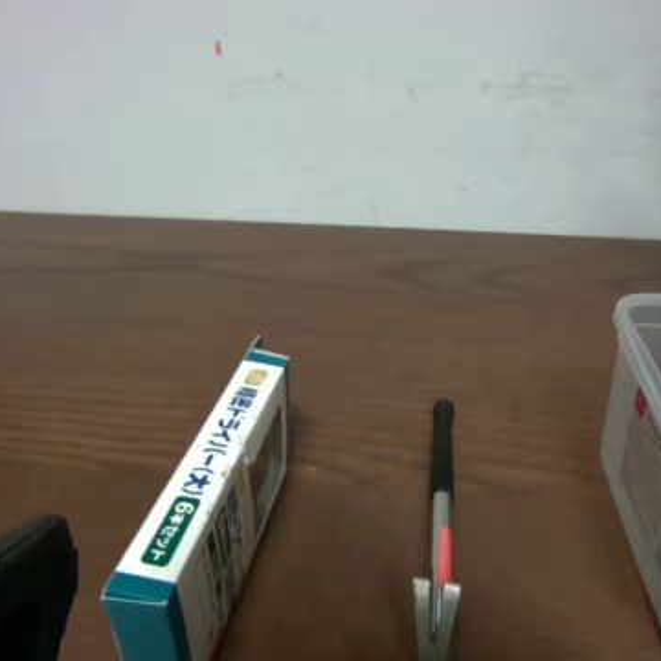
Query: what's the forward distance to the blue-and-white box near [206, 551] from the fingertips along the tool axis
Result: Something like 8.4 cm.
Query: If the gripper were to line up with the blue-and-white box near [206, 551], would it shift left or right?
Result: Left, I think.
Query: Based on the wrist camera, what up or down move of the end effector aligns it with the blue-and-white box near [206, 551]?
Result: Jog 9.1 cm down.
